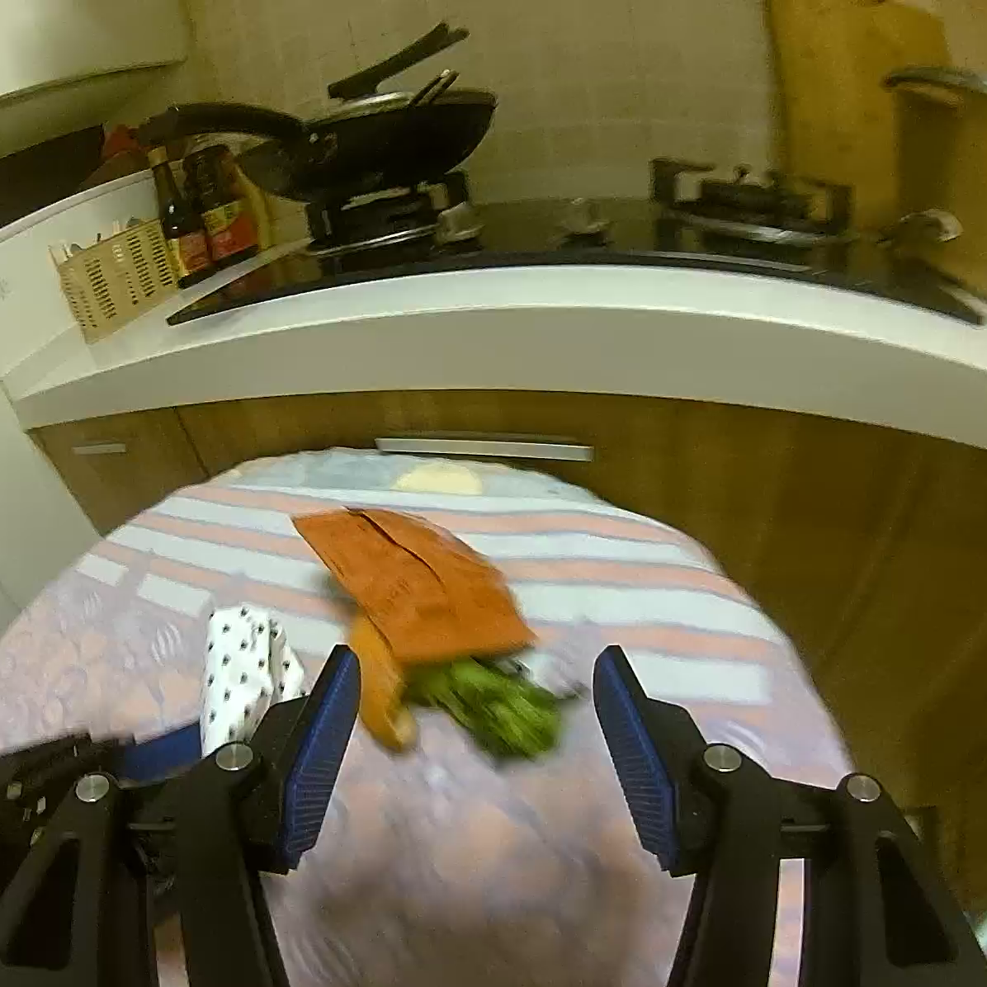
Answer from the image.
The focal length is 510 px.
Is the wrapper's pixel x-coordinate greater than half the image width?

no

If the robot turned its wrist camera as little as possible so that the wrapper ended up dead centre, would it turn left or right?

left

